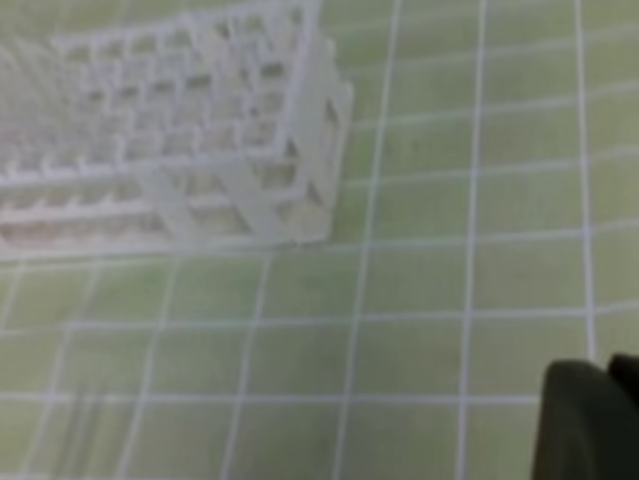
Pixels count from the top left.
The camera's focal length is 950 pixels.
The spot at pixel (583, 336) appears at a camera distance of 38.1 cm.
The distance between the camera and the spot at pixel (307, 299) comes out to 42.9 cm.
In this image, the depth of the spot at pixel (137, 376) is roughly 43.0 cm.
